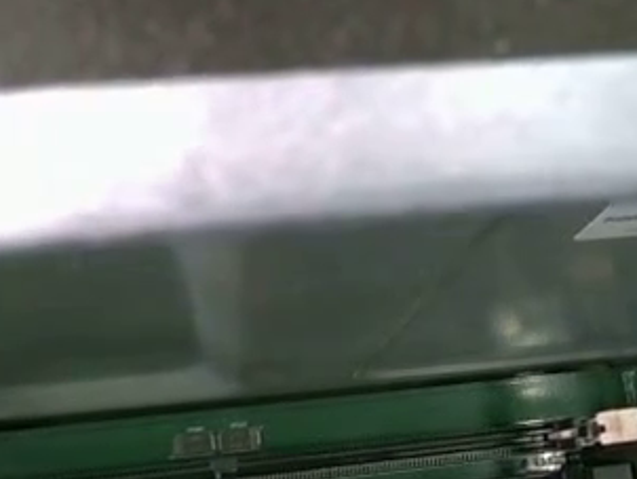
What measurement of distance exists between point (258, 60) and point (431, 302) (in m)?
0.086

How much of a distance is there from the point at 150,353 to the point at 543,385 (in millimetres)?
85

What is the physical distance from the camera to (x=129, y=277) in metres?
0.093

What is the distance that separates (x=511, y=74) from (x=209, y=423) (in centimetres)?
14.8

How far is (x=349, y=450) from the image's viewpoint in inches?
6.62

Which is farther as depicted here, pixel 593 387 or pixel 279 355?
pixel 593 387

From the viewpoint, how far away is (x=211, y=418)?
0.168 m

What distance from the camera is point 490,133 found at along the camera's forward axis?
0.028 metres

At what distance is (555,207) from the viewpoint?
0.029 meters

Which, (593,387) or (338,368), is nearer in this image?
(338,368)

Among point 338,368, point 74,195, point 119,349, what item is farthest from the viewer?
point 338,368

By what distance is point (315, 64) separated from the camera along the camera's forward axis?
2.8 centimetres

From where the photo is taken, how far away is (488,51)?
2.9 cm

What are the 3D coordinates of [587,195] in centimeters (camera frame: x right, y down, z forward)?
(0.9, -0.2, 2.8)

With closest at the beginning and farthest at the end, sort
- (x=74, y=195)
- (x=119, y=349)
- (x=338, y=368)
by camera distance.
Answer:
1. (x=74, y=195)
2. (x=119, y=349)
3. (x=338, y=368)

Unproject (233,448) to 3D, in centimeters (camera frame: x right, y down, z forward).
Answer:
(-1.7, 4.2, 16.7)

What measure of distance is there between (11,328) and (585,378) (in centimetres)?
11.8

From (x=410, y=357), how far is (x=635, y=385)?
0.059 meters

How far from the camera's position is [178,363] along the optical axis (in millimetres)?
144

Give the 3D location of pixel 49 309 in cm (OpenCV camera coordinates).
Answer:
(-3.4, 0.9, 10.5)

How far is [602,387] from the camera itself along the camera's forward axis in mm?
176

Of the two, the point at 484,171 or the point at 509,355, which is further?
the point at 509,355
